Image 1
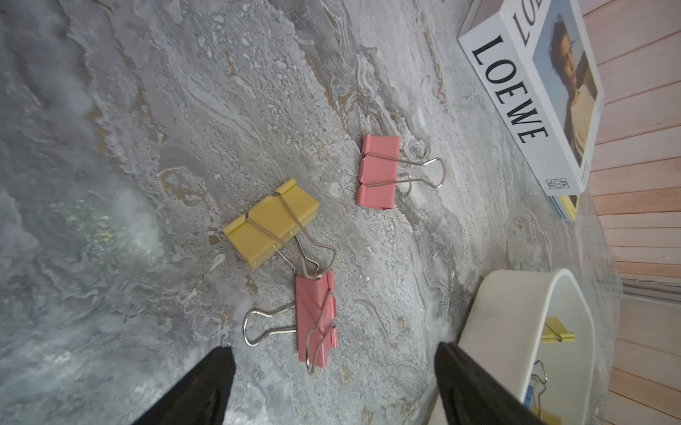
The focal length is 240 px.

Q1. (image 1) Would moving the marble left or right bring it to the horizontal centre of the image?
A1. Right

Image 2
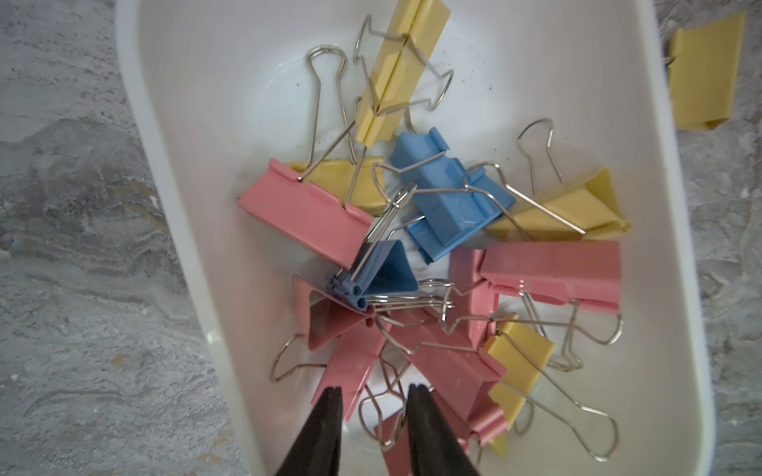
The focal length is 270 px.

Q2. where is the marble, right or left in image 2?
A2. Left

